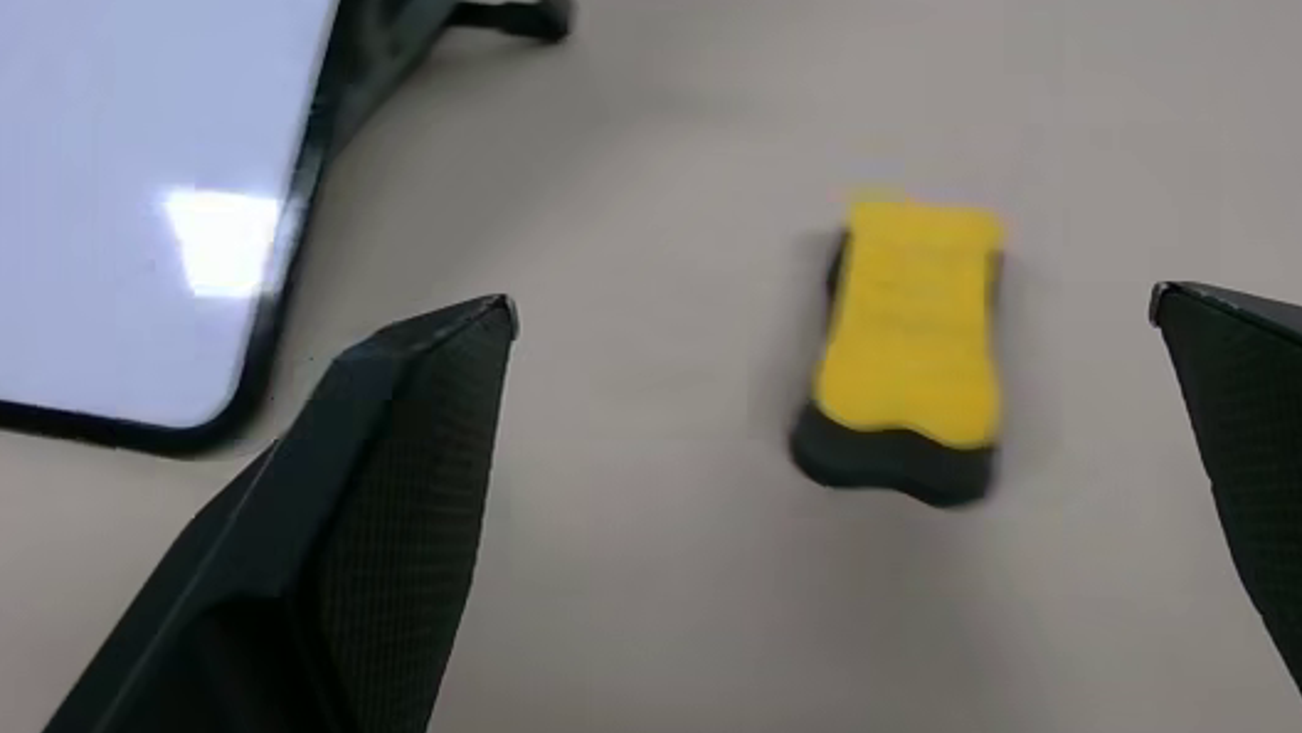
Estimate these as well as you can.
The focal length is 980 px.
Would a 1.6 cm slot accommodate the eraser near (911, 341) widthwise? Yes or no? no
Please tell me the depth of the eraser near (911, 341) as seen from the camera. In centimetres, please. 19.4 cm
